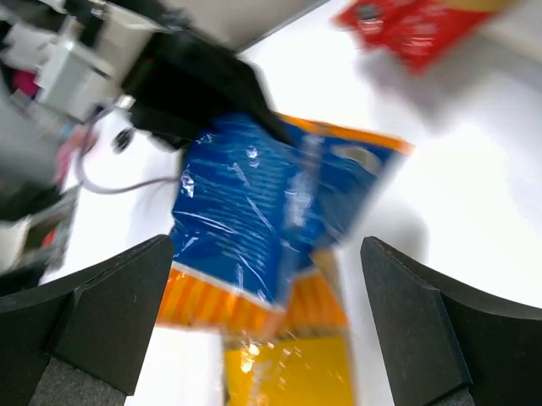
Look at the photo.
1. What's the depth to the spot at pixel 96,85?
About 6.9 in from the camera.
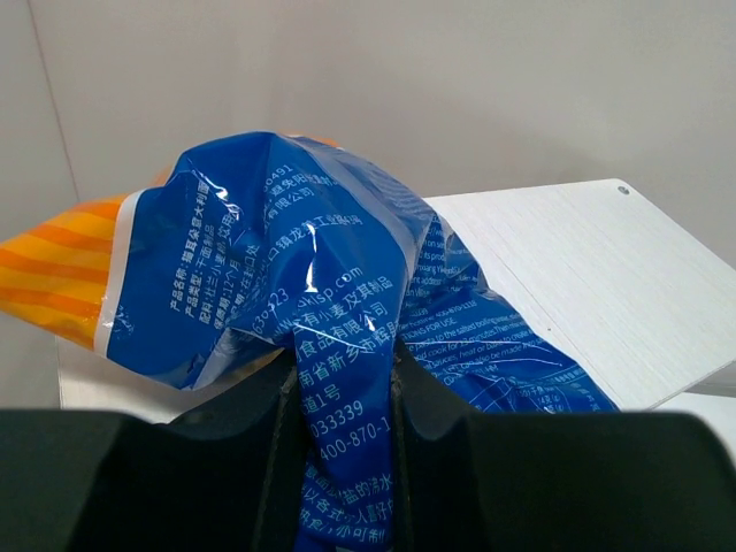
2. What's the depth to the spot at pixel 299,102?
About 15.3 in from the camera.
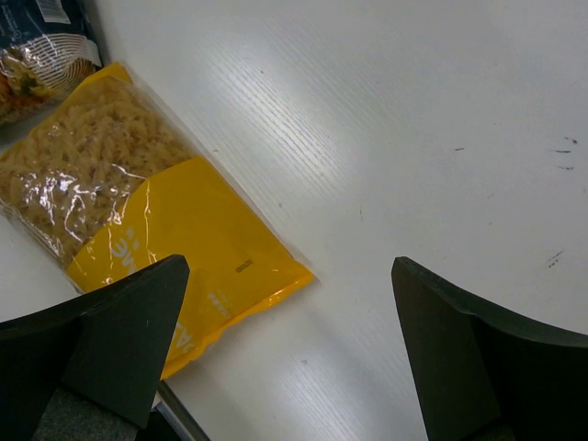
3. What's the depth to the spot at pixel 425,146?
About 12.0 in from the camera.
